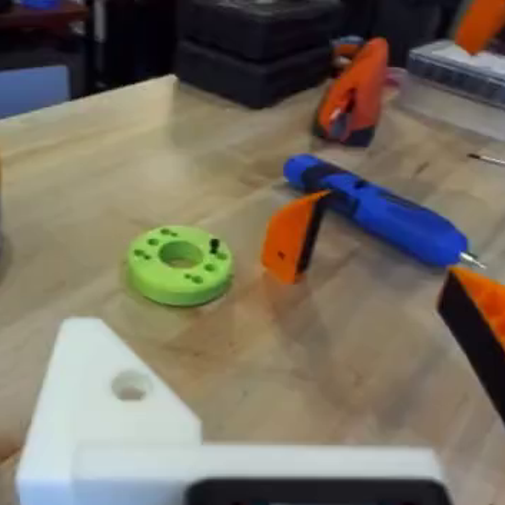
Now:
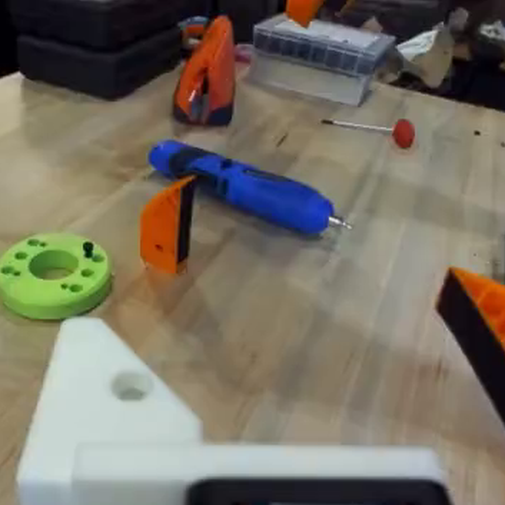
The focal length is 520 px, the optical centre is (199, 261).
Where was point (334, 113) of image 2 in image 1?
[483, 148]
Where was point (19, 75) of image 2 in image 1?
[173, 77]
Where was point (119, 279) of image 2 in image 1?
[238, 279]
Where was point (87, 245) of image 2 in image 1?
[214, 242]
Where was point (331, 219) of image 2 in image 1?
[463, 255]
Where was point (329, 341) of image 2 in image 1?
[442, 379]
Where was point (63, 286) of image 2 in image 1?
[187, 276]
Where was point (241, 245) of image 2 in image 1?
[363, 266]
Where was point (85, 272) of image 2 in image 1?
[208, 267]
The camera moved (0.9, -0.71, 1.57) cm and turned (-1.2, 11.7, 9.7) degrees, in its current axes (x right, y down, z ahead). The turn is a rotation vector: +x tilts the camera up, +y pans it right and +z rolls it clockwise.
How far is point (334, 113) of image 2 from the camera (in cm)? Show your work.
Same point in image 1: (483, 148)
Lens distortion: small
With the camera's turn undone = (483, 148) rotated by (1.2, -11.7, -9.7) degrees = (337, 112)
Parallax in x = 337 - 334 = 3 px, too small to triangulate
Depth by eye: about 77.7 cm
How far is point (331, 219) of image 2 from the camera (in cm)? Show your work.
Same point in image 1: (463, 255)
Lens distortion: small
With the camera's turn undone = (463, 255) rotated by (1.2, -11.7, -9.7) degrees = (336, 212)
Parallax in y = 212 - 219 = -7 px, too small to triangulate
Depth by eye: about 51.2 cm
